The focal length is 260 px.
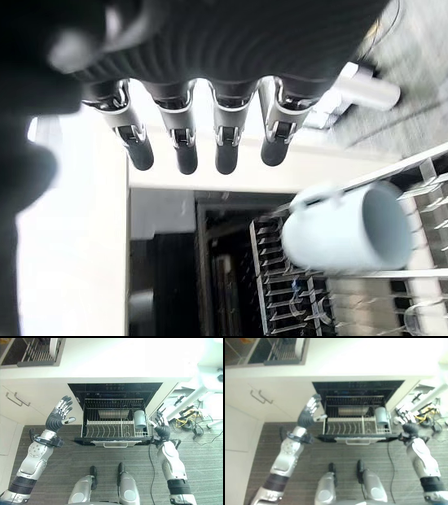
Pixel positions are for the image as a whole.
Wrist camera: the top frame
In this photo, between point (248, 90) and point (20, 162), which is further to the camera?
point (248, 90)

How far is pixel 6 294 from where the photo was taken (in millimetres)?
81

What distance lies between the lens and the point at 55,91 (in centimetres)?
6.1

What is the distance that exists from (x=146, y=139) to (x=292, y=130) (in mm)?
82

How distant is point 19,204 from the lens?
56 millimetres

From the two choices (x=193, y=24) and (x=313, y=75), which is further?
(x=313, y=75)

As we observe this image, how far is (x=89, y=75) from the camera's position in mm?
64

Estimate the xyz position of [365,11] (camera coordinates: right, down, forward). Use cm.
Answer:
(3.0, -3.3, 5.9)

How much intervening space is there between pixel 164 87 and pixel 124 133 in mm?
58

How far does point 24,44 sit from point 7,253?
5.8cm

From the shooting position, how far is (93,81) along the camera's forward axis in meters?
0.068

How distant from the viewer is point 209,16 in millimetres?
49

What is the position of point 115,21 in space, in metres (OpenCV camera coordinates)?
(-0.022, -0.030, 0.053)

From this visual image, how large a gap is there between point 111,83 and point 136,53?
0.030 meters

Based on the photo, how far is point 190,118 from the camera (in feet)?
0.428

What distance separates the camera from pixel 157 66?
2.41 inches
